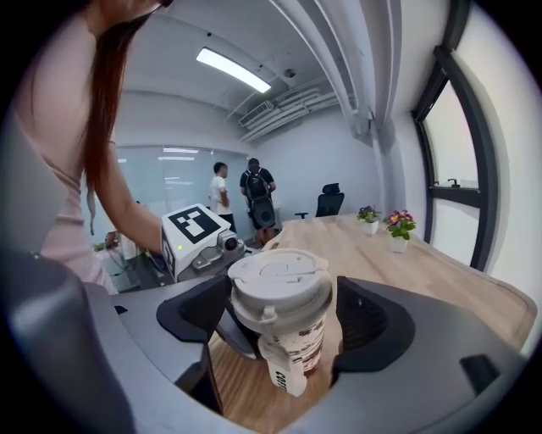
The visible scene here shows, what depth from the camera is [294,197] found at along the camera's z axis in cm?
319.0

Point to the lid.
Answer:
(279, 284)

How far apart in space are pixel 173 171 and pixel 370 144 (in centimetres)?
391.1

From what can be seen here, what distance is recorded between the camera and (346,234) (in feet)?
2.170

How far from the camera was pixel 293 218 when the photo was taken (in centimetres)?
332.5

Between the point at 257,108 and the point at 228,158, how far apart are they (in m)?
1.459

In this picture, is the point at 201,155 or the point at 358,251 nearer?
the point at 358,251

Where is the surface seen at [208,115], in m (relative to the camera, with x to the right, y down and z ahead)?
(-1.648, -2.438, 2.436)

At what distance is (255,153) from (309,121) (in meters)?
1.861

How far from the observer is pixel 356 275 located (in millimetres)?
316

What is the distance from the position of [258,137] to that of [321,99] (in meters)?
2.169

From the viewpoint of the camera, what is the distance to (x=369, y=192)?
84.90 inches

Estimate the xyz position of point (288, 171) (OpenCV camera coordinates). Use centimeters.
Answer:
(30.2, -112.5, 315.4)

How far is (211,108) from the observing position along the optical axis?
242.7cm

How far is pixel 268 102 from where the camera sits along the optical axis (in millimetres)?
2176

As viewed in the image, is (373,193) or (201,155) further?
(201,155)

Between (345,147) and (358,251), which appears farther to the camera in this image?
(345,147)

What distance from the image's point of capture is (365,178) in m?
2.155
